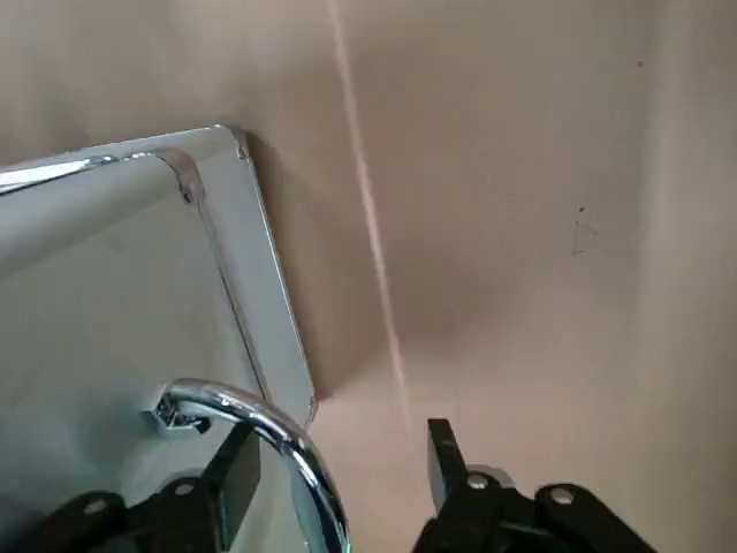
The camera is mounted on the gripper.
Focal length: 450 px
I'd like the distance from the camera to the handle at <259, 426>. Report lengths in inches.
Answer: 5.6 in
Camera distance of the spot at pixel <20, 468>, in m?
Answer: 0.104 m
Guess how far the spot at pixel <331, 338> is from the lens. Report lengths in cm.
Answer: 36.3 cm
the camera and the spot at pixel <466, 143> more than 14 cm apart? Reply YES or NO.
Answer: YES
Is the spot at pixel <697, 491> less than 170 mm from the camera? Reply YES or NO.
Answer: NO
